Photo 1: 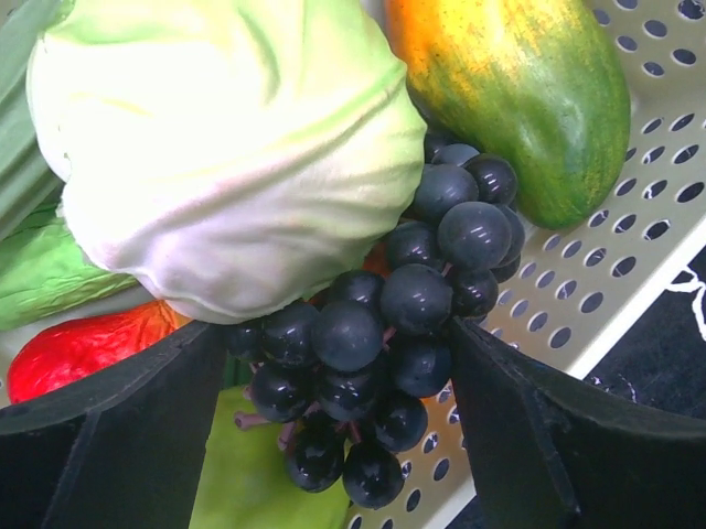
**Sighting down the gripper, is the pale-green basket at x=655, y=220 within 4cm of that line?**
no

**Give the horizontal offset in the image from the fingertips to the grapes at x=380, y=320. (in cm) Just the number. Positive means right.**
1.2

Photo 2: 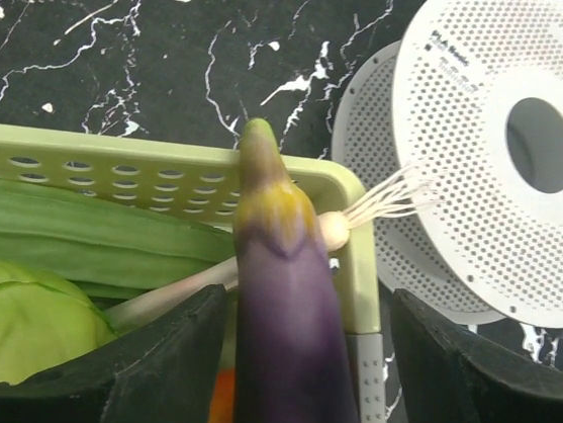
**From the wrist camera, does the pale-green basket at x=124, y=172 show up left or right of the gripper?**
left

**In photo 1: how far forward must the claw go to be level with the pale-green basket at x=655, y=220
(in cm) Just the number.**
2.6

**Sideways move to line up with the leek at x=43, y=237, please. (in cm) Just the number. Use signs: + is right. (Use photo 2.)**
-8.7

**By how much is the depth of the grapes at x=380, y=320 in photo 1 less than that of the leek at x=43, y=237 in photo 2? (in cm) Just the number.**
2.0

